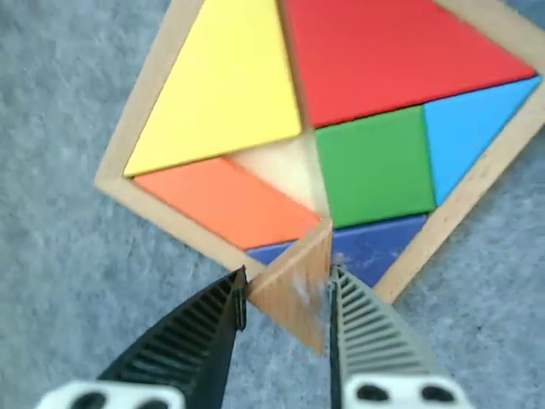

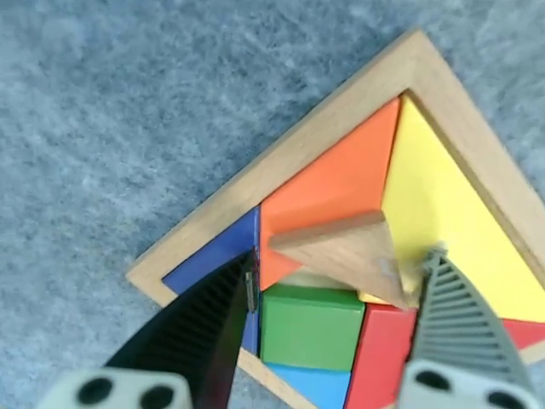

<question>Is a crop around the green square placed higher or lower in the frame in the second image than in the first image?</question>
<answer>lower</answer>
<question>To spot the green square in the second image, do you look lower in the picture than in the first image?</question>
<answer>yes</answer>
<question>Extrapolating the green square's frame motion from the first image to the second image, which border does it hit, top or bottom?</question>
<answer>bottom</answer>
